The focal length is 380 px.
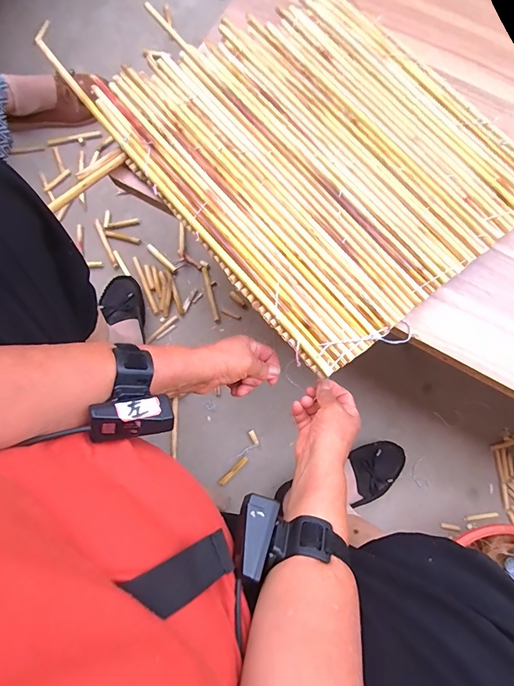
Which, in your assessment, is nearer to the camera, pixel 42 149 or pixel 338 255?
pixel 338 255

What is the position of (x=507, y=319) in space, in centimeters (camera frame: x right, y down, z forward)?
(29.6, -2.8, 43.7)

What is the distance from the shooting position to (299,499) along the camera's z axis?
1.245 ft

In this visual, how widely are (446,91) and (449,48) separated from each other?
0.284 feet

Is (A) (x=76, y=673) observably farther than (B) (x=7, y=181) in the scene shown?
No

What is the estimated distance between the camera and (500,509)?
641 millimetres

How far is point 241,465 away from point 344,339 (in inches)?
14.53

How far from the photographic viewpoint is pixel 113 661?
0.190m

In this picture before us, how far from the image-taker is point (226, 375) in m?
0.446

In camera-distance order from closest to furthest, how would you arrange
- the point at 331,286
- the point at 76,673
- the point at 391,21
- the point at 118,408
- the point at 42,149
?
the point at 76,673 < the point at 118,408 < the point at 331,286 < the point at 391,21 < the point at 42,149

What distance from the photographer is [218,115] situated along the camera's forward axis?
47.4cm

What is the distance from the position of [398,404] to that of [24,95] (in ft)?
2.942

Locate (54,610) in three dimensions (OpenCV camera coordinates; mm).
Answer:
(-98, 129, 193)

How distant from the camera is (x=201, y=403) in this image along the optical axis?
71.7cm

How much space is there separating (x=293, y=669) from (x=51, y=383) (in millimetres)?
280

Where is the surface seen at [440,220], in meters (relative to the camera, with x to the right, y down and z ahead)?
(0.214, -0.143, 0.431)

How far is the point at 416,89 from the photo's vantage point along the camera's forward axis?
45.6 cm

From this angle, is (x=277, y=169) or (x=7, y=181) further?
(x=277, y=169)

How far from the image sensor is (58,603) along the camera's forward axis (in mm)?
197

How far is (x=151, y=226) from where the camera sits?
2.524ft

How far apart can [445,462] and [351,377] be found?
0.230m

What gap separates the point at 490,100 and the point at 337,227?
281 millimetres

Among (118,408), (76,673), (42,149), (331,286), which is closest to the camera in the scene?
(76,673)
